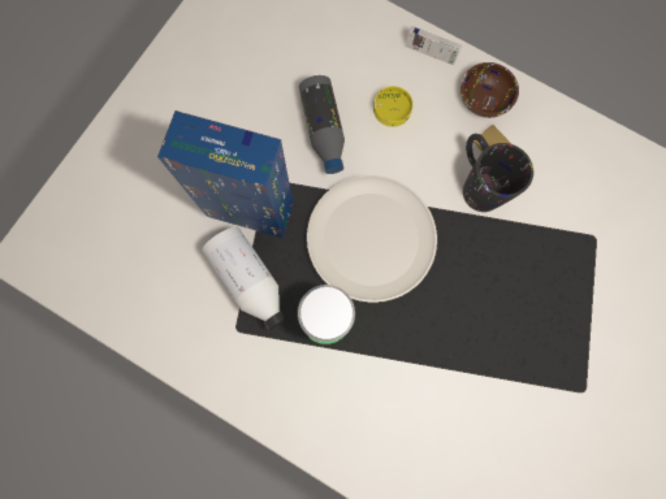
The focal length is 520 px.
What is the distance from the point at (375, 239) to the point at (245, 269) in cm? 20.7 cm.
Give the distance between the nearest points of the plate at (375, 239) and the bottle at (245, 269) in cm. 6.2 cm.
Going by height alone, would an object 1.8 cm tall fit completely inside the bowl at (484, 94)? Yes.
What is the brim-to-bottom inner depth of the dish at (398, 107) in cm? 1.4 cm.
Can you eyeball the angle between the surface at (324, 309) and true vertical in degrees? 90°.
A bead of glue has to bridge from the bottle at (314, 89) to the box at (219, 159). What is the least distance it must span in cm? 6.6 cm.
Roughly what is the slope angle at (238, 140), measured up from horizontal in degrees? 0°.
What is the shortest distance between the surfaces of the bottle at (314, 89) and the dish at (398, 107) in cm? 6.0 cm.
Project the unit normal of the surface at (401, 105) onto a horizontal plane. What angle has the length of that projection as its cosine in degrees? 89°.
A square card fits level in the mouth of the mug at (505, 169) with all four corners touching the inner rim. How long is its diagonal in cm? 7.2 cm.
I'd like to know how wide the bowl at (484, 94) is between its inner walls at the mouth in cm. 8.3 cm.
